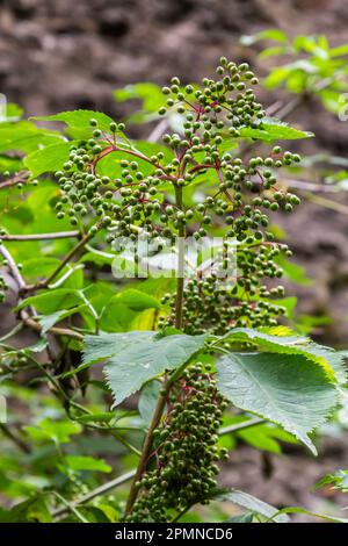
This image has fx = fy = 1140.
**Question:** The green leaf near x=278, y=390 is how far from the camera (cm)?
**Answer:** About 72.4 centimetres from the camera.

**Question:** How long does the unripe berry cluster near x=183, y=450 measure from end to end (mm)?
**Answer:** Roughly 110 millimetres at its longest.

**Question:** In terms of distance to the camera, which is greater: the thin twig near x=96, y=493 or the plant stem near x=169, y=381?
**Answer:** The thin twig lies farther out.

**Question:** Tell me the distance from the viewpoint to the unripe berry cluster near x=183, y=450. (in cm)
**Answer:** 76.6 centimetres or so.

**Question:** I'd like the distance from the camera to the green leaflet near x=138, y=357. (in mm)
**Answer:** Its depth is about 730 millimetres.

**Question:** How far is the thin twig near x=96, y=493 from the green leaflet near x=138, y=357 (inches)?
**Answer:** Somewhere around 12.3 inches.

